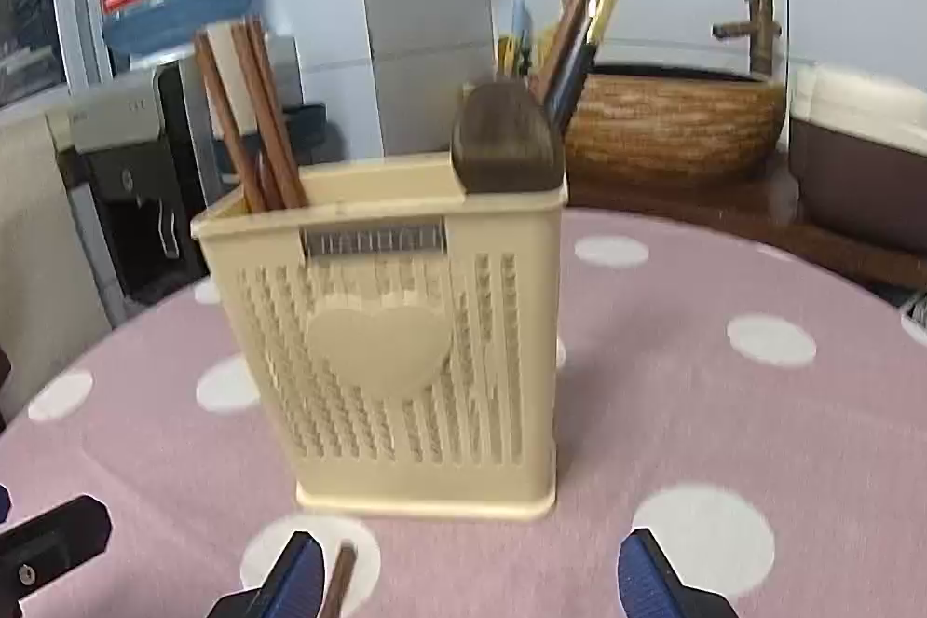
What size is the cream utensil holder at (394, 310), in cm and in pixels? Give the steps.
Actual size ≈ 17.1 cm
Opposite edges: (367, 512), (381, 161)
Size in pixels = sqrt((381 - 367)^2 + (512 - 161)^2) = 351 px
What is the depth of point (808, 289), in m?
0.444
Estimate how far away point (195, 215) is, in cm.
76.2
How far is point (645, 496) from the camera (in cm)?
27.8
